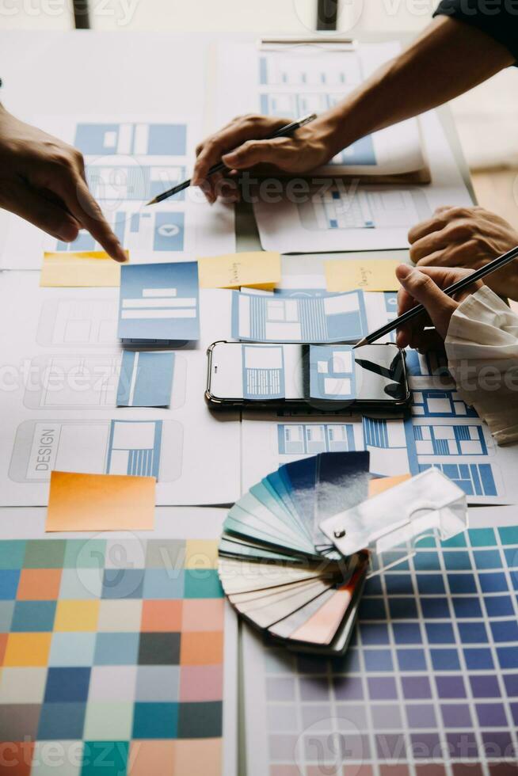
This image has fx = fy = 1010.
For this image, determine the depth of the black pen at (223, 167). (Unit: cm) ~91.3 centimetres
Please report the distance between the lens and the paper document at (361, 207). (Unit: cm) ~91.6 centimetres
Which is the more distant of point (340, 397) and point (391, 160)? point (391, 160)
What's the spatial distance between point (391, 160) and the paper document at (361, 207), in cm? ~7.1 centimetres
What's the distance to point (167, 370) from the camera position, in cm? ~79.9 centimetres
